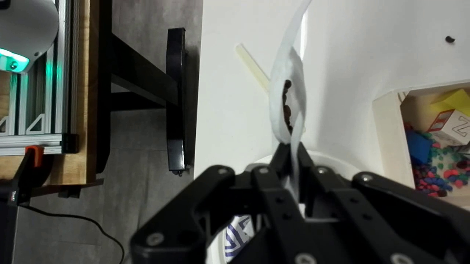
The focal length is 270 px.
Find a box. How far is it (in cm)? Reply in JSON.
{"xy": [449, 127], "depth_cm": 29.9}
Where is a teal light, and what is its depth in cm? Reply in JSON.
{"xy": [13, 62], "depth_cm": 49.7}
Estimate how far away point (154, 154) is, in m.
1.255
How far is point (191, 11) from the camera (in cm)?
127.4
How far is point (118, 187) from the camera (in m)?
1.271
